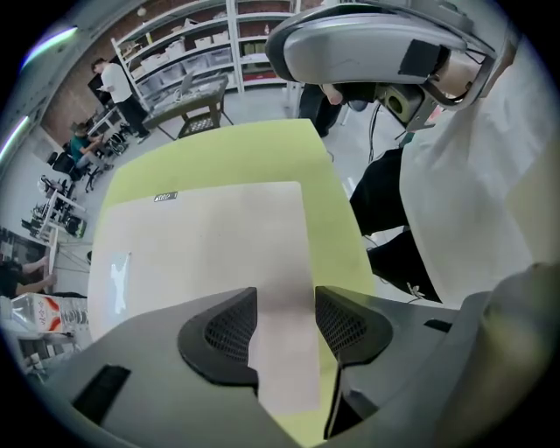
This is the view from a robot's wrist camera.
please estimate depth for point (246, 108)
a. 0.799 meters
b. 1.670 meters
b

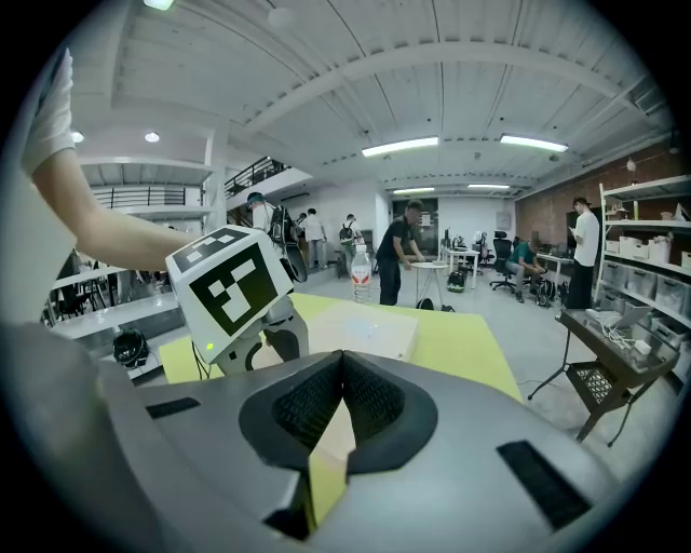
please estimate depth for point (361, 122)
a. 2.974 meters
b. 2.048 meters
b

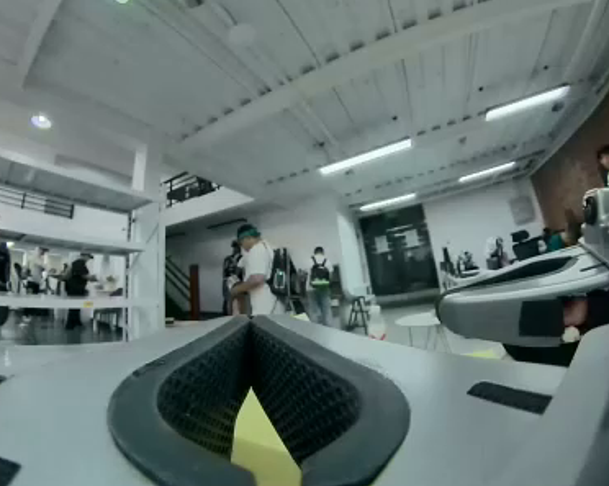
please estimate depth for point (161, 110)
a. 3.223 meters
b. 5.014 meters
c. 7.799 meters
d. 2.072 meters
d

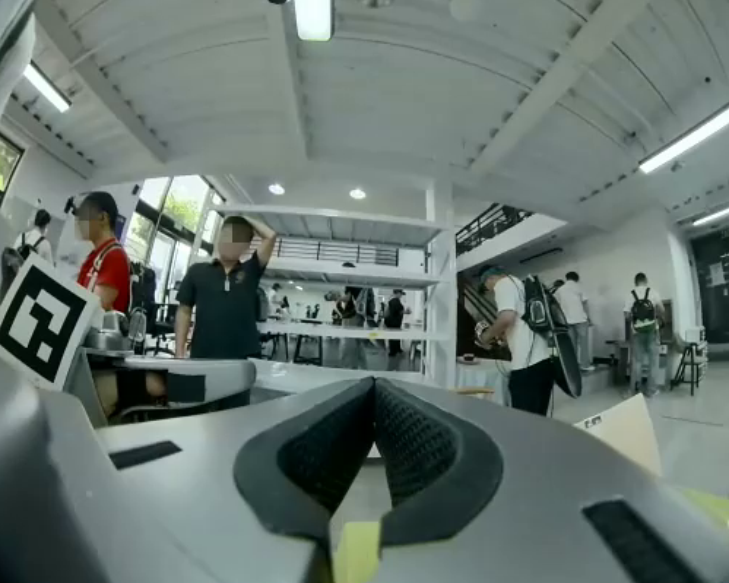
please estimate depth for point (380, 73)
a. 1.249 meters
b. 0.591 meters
a

